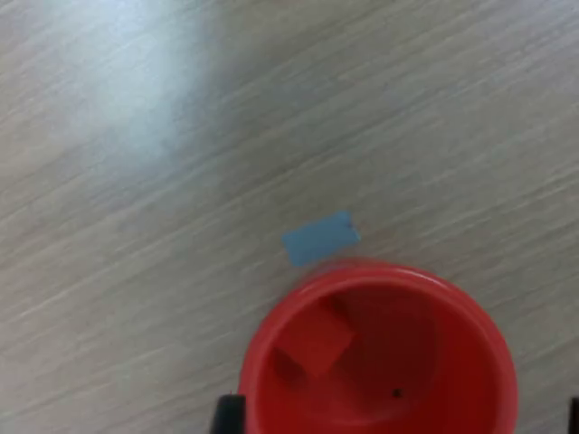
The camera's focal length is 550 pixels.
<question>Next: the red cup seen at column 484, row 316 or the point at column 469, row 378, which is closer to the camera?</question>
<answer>red cup seen at column 484, row 316</answer>
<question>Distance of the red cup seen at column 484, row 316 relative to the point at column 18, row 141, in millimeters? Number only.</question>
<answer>215</answer>
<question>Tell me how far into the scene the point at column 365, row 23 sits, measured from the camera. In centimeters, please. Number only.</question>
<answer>25.1</answer>
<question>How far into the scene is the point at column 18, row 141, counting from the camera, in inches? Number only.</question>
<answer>10.2</answer>
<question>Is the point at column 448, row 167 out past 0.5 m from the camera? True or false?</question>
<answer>false</answer>
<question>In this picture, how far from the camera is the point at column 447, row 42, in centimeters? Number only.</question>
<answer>25.1</answer>
